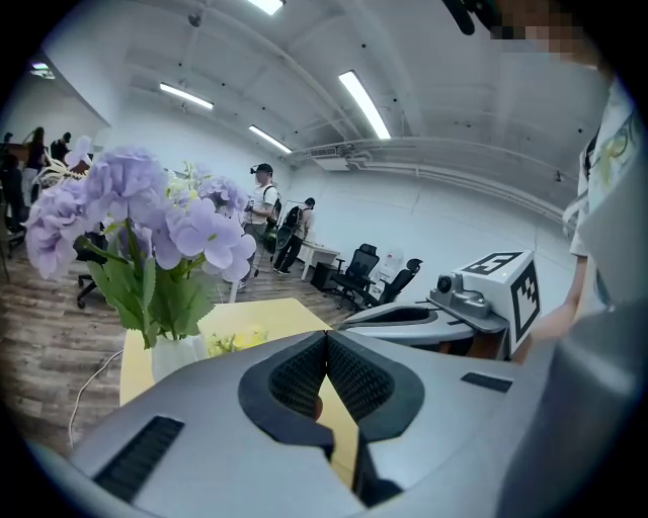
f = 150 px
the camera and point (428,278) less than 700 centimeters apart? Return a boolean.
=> true
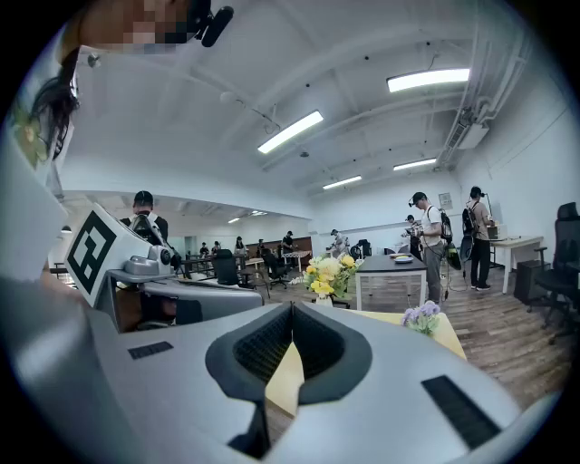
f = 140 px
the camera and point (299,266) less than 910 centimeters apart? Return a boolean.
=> true
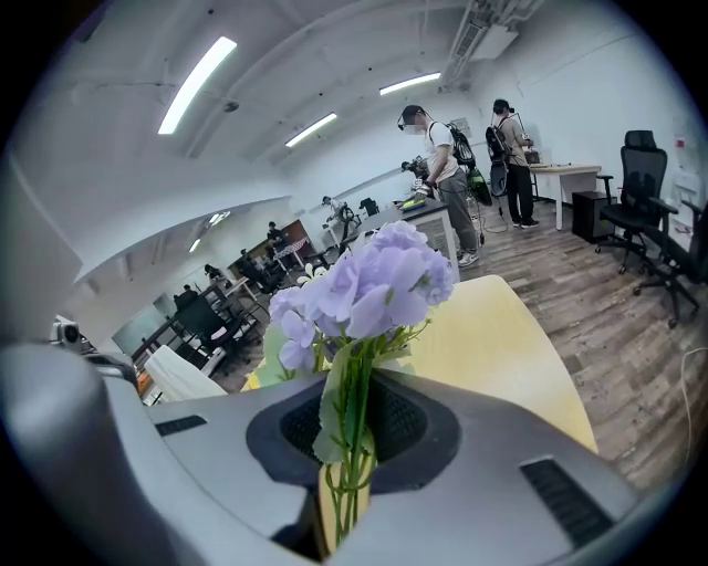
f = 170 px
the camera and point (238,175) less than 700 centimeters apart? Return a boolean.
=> true
